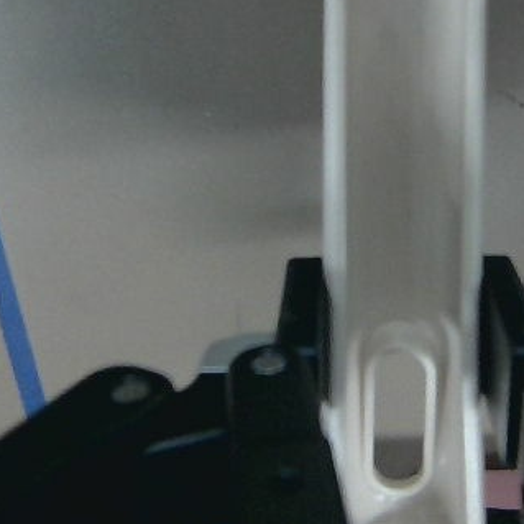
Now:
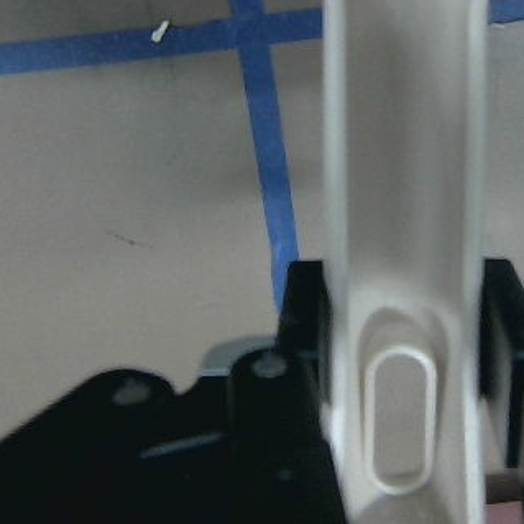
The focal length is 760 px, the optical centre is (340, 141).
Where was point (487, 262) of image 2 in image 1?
on the gripper
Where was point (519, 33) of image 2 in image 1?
out of view
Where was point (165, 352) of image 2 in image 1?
out of view
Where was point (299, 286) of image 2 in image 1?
on the gripper
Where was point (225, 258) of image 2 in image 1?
out of view
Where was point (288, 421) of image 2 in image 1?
on the gripper
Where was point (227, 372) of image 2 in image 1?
on the gripper
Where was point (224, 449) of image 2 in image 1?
on the gripper
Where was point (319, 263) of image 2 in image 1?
on the gripper
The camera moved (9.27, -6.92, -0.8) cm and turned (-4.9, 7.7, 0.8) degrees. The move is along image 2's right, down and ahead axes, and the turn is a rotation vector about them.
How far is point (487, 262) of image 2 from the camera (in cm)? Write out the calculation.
Same point in image 1: it moves with the camera, so can't triangulate
Depth by eye: about 14.8 cm
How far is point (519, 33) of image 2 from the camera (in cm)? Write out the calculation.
Same point in image 1: out of view, so can't triangulate
Depth by eye: about 24.4 cm
